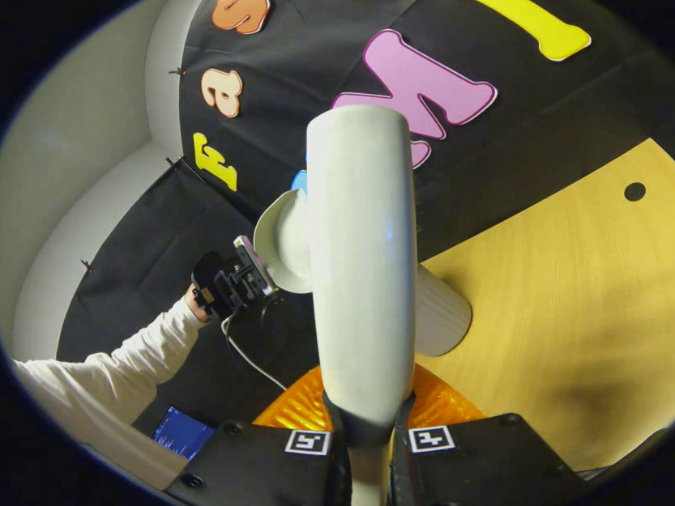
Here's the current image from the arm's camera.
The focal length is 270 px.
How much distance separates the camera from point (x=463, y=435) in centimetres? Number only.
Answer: 5.5
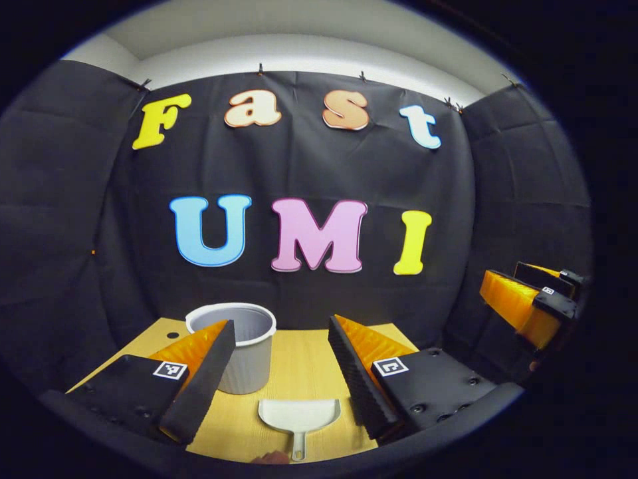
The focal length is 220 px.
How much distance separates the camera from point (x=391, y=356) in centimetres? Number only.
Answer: 8.0
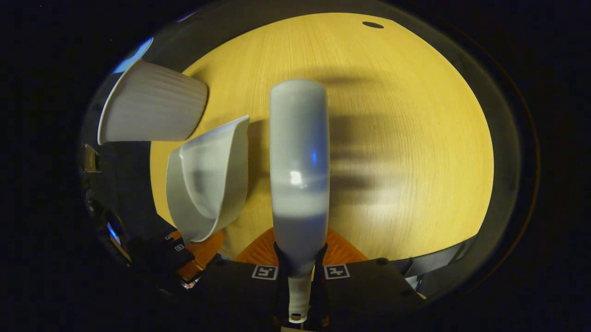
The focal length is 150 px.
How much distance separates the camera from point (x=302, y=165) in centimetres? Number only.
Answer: 8.0
